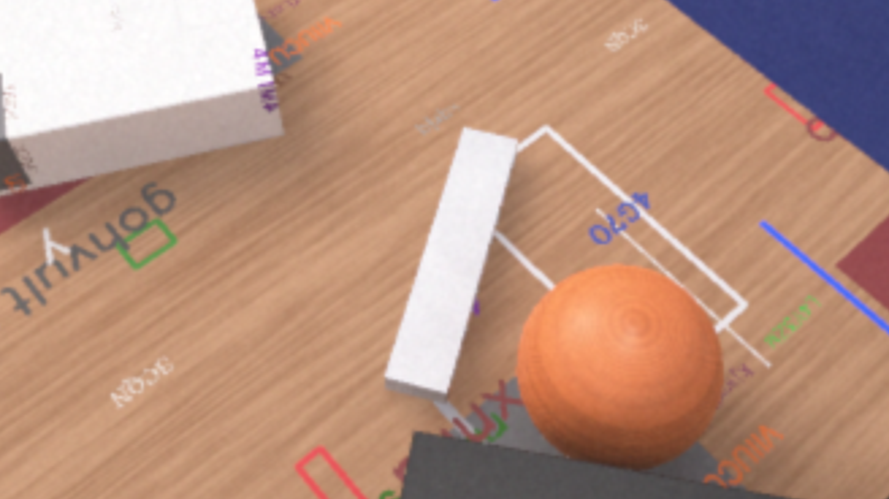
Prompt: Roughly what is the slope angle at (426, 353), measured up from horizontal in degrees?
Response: 0 deg

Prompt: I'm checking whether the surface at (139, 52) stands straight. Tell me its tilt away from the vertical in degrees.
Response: 90 deg

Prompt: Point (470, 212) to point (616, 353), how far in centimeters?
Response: 11 cm

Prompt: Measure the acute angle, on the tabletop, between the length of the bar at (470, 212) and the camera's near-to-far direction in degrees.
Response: 13 deg

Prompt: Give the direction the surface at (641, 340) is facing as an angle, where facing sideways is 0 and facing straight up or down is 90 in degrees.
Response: 80 deg

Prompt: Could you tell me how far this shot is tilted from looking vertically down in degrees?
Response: 30 deg

